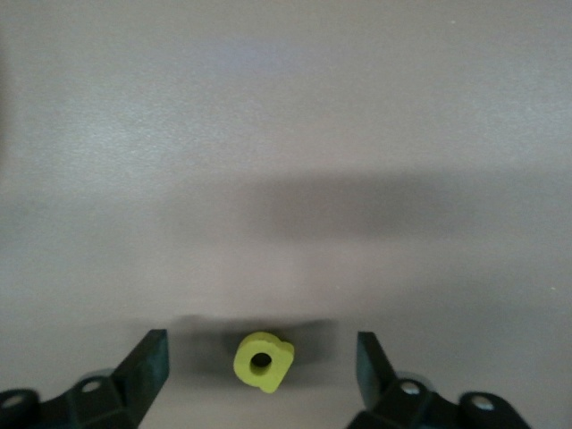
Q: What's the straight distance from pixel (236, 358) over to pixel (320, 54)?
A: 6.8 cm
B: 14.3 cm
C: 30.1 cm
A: B
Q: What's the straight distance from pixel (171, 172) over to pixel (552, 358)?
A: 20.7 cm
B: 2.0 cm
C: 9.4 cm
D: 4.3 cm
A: A
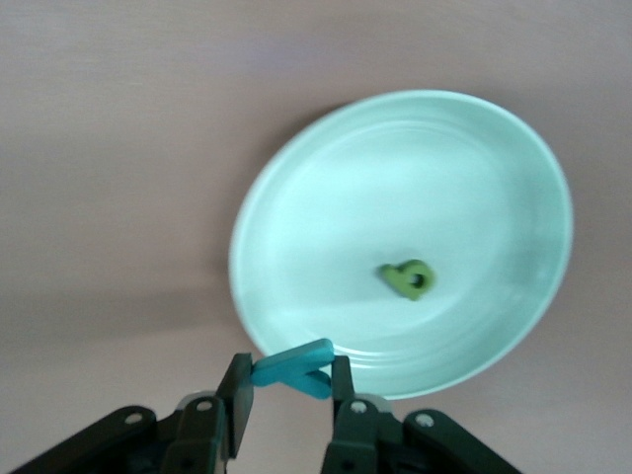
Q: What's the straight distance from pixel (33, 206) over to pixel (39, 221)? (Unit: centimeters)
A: 0.9 cm.
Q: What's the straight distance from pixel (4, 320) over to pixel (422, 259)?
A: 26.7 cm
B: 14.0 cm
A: A
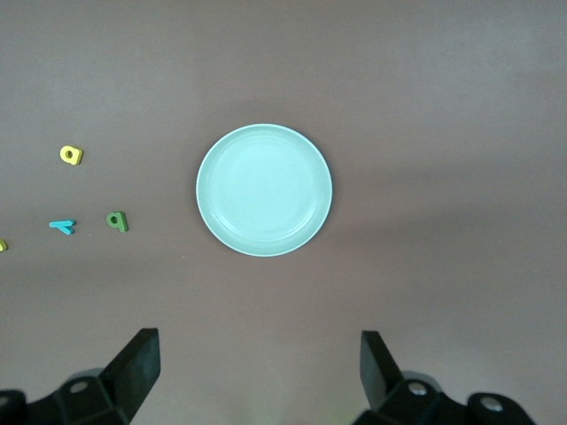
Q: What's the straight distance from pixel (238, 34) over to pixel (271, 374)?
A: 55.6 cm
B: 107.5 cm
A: A
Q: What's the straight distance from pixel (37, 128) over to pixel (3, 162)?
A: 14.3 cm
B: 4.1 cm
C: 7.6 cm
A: C
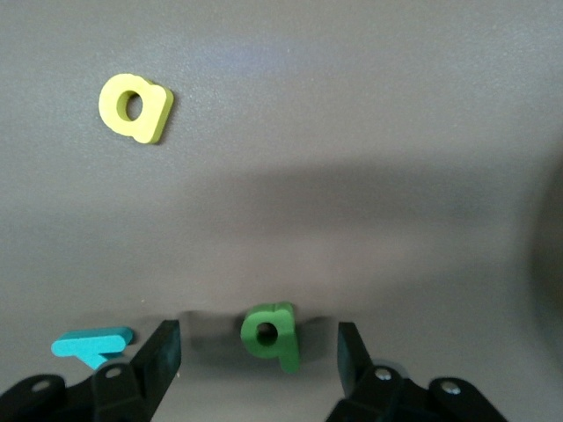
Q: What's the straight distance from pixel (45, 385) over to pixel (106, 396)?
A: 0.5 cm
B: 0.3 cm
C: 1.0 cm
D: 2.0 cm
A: D
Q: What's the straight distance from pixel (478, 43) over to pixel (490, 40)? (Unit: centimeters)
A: 0.5 cm.
